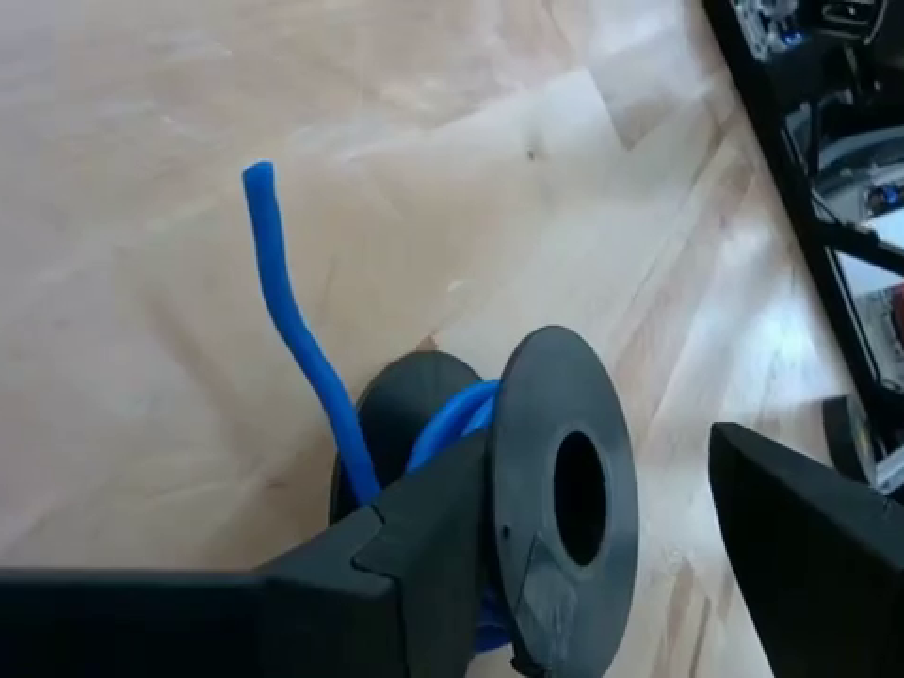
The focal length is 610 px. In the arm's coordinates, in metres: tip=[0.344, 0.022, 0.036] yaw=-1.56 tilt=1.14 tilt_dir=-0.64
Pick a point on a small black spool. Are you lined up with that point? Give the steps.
Small black spool: at (560, 548)
Where the gripper would land if lowered straight down: (570, 455)
Gap right in the picture: about -0.002 m
Gap up in the picture: about -0.016 m
Picture right, in the arm's axes = (cos(yaw), sin(yaw)) = (cos(-1.56), sin(-1.56)) = (0.011, -1.000)
Picture up, in the arm's axes = (-sin(yaw), cos(yaw)) = (1.000, 0.011)
Move = gap right * picture right + gap up * picture up = -0.002 * (0.011, -1.000) + (-0.016) * (1.000, 0.011) = (-0.016, 0.002) m
Target = tip + move = (0.344, 0.022) + (-0.016, 0.002) = (0.328, 0.024) m
Length of the move = sqrt((-0.016)^2 + 0.002^2) = 0.016 m
Lined up (within 0.02 m)? 0.016 < 0.02, so yes
